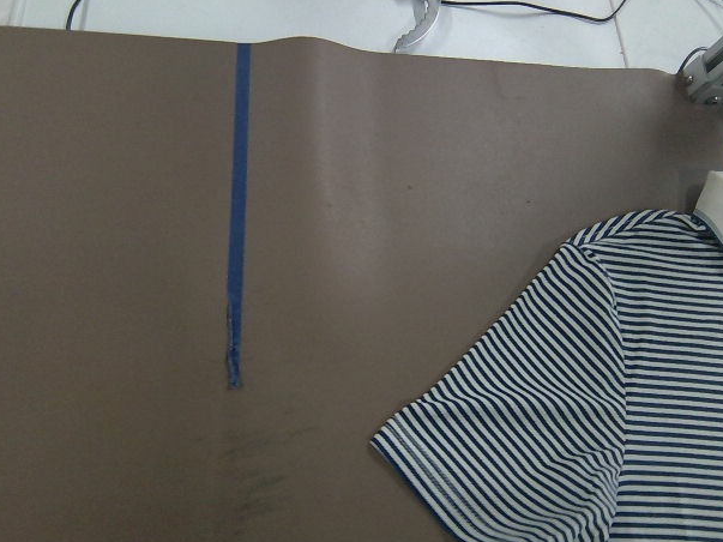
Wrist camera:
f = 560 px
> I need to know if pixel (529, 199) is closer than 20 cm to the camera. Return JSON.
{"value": false}
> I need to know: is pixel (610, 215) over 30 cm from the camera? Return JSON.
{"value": true}
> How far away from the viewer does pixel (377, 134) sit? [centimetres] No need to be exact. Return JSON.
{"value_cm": 41}
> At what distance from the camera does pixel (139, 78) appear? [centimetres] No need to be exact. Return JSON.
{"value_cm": 40}
